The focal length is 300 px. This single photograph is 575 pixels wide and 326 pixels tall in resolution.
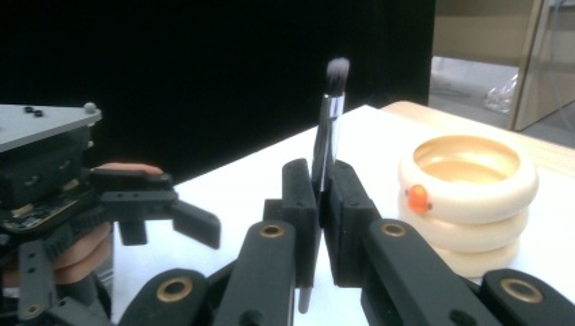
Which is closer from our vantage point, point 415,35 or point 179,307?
point 179,307

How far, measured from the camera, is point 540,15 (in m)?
1.299

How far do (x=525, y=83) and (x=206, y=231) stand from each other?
1824 millimetres

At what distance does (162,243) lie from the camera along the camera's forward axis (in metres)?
0.378

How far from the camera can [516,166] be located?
0.777 feet

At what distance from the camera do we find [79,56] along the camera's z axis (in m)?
0.820

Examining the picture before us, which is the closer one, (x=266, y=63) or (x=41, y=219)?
(x=41, y=219)

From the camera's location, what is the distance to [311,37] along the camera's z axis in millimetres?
1196

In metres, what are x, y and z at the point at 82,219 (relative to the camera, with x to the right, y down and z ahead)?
(-0.130, 0.036, 0.185)

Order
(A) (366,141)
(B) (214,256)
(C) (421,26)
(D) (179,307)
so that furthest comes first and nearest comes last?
(C) (421,26), (A) (366,141), (B) (214,256), (D) (179,307)

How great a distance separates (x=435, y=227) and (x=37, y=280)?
10.26 inches

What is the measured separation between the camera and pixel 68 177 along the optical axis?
0.189 meters

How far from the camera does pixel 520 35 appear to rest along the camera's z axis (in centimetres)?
141.4

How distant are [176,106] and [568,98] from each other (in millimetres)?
2099

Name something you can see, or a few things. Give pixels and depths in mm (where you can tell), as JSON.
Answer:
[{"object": "thin makeup brush", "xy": [328, 118]}, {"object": "cream ringed holder", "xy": [467, 204], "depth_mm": 213}]

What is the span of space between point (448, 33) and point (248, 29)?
4.284 ft

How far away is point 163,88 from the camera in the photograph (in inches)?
37.37

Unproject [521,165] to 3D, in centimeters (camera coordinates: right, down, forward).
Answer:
(17.9, 0.2, 22.4)
